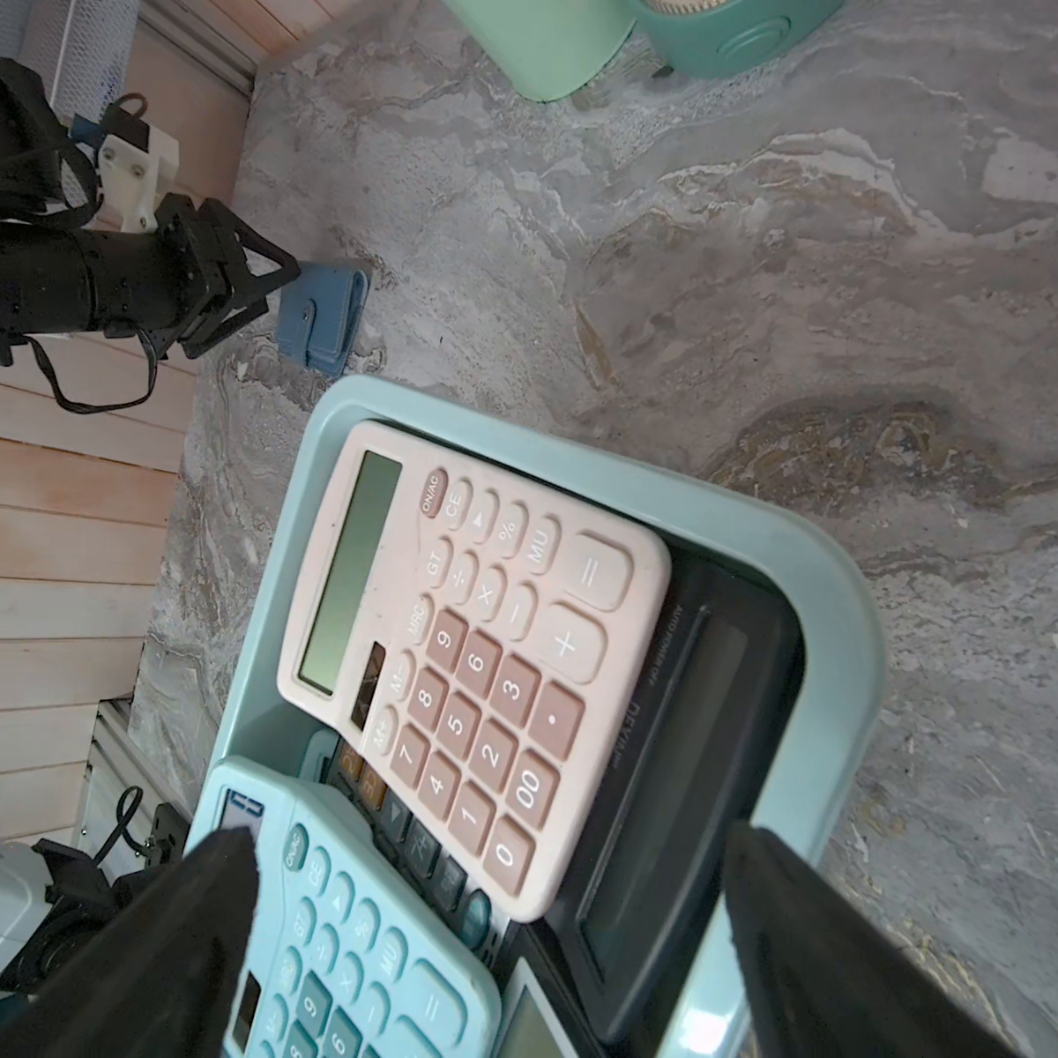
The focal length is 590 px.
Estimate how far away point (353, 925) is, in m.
0.214
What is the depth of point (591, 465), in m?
0.159
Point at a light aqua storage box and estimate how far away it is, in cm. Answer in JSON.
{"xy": [847, 641], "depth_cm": 11.9}
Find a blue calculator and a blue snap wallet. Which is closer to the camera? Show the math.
Blue calculator: pixel (358, 936), depth ≈ 21.2 cm
Blue snap wallet: pixel (323, 310), depth ≈ 49.7 cm
Compare the depths: 21.2 < 49.7
Closer to the camera: blue calculator
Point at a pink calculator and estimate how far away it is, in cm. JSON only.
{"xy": [468, 659], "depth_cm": 20.2}
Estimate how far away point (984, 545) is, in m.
0.219
